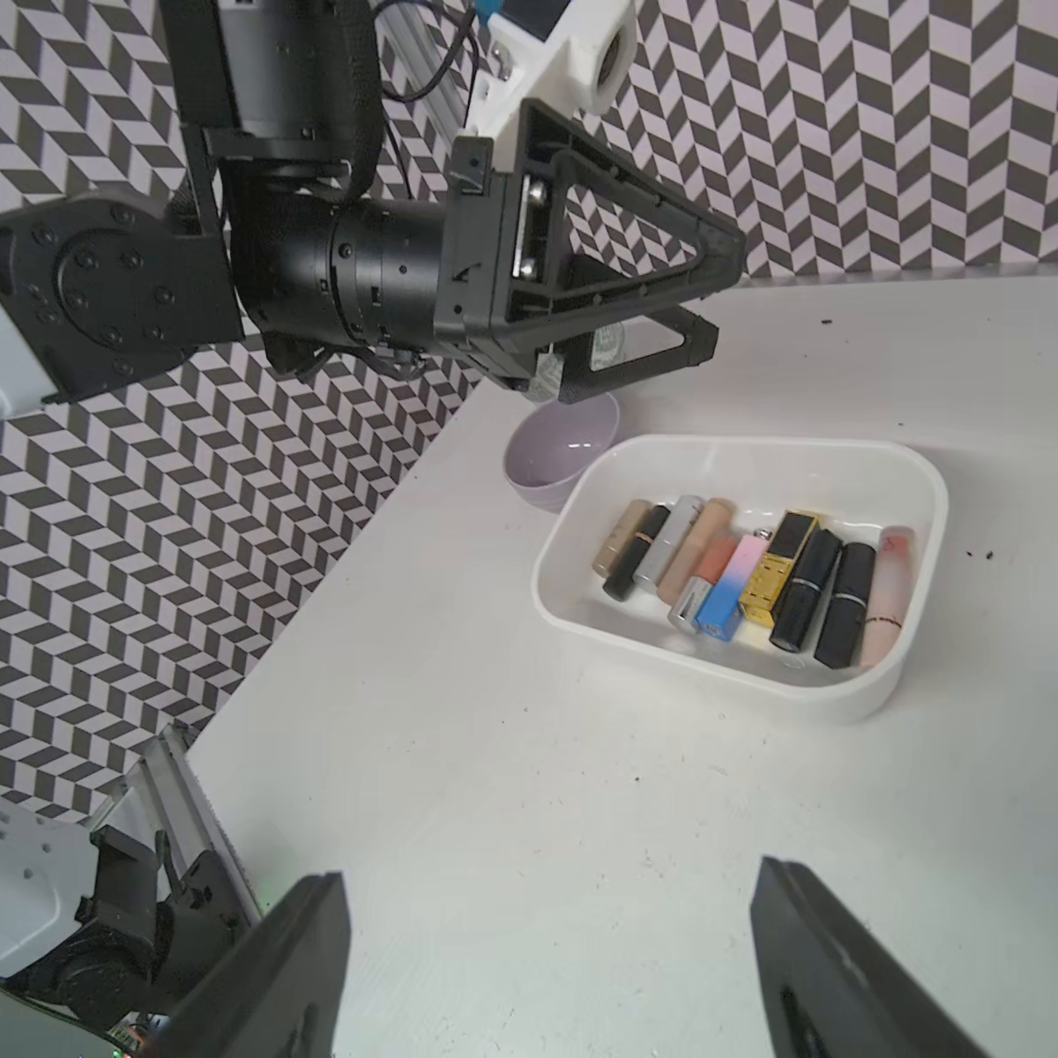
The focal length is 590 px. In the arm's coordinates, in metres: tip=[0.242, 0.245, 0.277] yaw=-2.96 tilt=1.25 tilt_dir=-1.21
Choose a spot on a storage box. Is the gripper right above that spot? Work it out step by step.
Storage box: pixel (748, 443)
Where the gripper would land: (789, 1051)
Offset right in the picture ≈ 0.072 m (as if seen from straight overhead; perspective puts the point's pixel left of the landing spot)
Offset up in the picture ≈ 0.294 m
Picture right, in the arm's axes = (cos(yaw), sin(yaw)) = (cos(-2.96), sin(-2.96)) = (-0.984, -0.181)
Picture up, in the arm's axes = (-sin(yaw), cos(yaw)) = (0.181, -0.984)
Move = offset right × picture right + offset up × picture up = 0.072 × (-0.984, -0.181) + 0.294 × (0.181, -0.984) = (-0.018, -0.302) m
Goal = tip + move = (0.242, 0.245) + (-0.018, -0.302) = (0.224, -0.057) m
Distance to move = √((-0.018)² + (-0.302)²) = 0.303 m
Lined up (within 0.02 m)? 0.303 ≥ 0.02, so no
